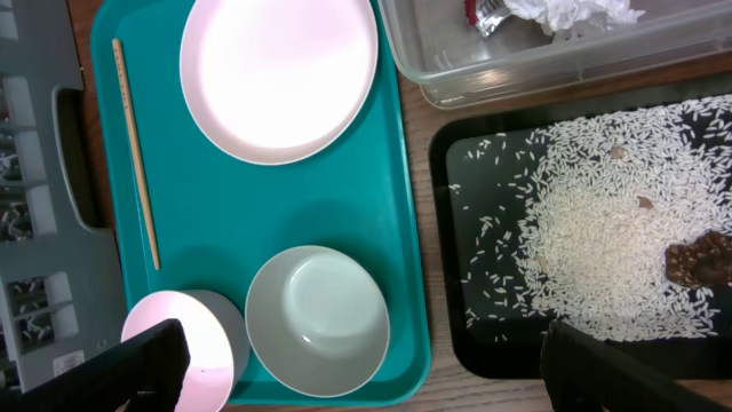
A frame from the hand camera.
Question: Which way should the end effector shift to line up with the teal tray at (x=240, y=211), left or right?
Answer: Confirmed: left.

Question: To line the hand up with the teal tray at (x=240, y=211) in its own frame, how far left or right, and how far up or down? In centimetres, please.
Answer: It's 11.8 centimetres left and 8.2 centimetres down.

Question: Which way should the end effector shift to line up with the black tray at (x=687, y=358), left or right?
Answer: Confirmed: right.

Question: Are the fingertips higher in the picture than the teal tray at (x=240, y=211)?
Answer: No.

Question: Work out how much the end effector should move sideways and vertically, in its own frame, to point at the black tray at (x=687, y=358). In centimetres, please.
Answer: It's 23.1 centimetres right and 13.8 centimetres down.

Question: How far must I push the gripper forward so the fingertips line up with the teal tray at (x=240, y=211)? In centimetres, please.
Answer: Looks like 24.7 centimetres.

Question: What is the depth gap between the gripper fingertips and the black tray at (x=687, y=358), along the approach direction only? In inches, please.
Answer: Roughly 4.9 inches.

